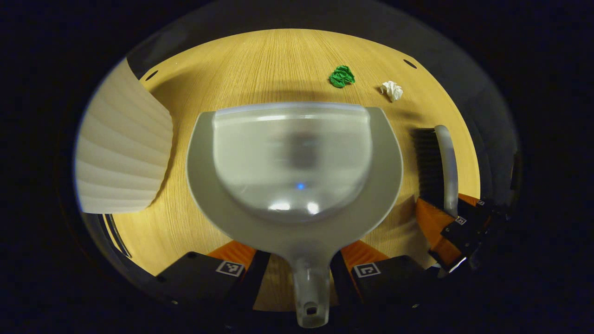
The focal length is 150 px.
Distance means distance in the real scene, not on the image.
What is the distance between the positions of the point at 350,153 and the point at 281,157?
0.067 m

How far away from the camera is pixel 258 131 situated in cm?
13.7

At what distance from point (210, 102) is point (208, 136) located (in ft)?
0.245

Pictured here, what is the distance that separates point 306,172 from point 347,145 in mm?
51

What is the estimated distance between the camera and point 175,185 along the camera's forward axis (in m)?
0.137

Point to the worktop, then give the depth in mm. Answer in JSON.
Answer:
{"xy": [260, 65], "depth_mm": 168}

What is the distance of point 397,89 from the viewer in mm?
151

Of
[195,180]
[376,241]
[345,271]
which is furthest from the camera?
[376,241]

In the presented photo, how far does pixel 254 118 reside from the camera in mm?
135

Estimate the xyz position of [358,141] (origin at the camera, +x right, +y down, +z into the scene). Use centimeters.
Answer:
(6.3, -3.3, 14.1)

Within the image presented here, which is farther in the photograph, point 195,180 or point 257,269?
point 195,180

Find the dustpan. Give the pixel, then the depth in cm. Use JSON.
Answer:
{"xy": [294, 171], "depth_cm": 13.7}

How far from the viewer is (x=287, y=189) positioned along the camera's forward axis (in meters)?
0.134

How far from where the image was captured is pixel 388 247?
0.145 m

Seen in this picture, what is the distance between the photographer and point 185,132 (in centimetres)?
14.7

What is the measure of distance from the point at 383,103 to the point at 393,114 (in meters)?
0.024

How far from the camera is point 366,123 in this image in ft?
0.465

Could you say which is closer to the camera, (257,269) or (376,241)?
(257,269)

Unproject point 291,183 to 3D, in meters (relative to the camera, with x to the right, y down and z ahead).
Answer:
(-0.005, 0.015, 0.135)
